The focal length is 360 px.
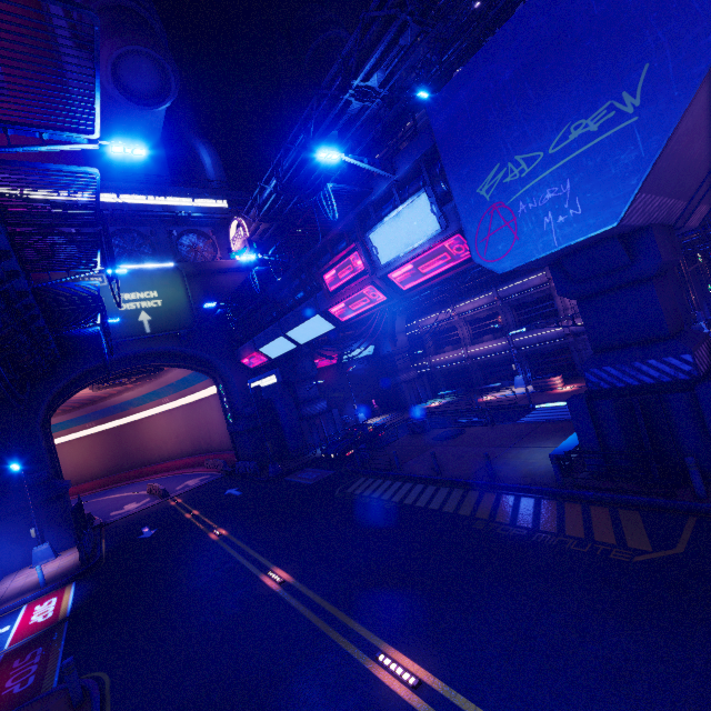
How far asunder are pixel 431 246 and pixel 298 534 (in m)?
12.8

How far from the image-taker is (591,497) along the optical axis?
36.4 feet

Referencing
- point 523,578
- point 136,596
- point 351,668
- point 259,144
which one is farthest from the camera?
point 259,144

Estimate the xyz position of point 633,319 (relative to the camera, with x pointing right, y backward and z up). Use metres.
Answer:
(8.76, -11.19, 1.14)

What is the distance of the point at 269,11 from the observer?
47812 mm

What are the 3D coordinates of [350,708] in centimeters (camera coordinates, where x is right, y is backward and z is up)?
(-9, -662, -657)

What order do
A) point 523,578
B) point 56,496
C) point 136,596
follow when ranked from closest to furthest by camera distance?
point 523,578, point 136,596, point 56,496

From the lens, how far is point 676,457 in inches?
410

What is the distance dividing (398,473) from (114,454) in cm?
4774

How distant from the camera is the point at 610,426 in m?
11.7

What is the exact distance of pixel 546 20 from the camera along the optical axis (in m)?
8.71

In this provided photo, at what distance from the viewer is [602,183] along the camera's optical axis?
27.9 ft

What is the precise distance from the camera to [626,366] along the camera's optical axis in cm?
1139

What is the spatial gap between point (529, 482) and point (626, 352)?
218 inches

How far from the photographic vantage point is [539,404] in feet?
78.6

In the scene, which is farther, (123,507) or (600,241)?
(123,507)

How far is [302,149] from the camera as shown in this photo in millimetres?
24719

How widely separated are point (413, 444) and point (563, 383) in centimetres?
1353

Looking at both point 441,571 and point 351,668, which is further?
point 441,571

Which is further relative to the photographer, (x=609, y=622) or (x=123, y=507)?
(x=123, y=507)

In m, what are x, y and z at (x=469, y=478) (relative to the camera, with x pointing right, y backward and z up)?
(4.84, -15.10, -5.21)

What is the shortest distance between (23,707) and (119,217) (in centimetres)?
3235

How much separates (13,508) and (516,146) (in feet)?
103
